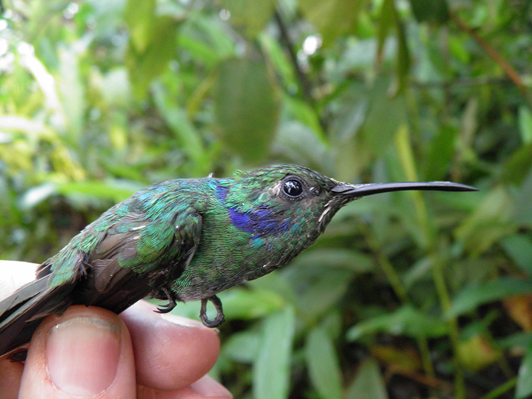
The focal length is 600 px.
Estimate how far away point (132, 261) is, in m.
0.25
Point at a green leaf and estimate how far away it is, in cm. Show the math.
Location: (246, 108)
Opposite edges: (242, 58), (252, 164)
Apparent span = sqrt((252 - 242)**2 + (164 - 58)**2) = 106 px
Actual span ~ 8.0 cm
Distance from the camera = focal length * actual span / apparent span = 600 * 8.0 / 106 = 45.3 cm
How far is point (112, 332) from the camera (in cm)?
30.3
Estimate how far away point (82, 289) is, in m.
0.27
